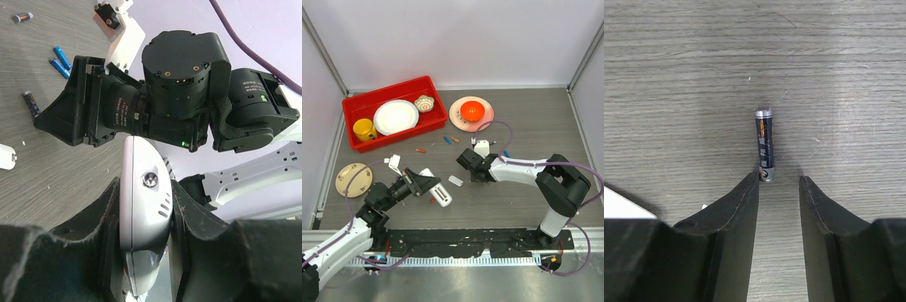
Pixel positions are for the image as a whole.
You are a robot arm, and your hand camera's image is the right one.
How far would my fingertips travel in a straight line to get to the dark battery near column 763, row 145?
Around 2.5 centimetres, I'd say.
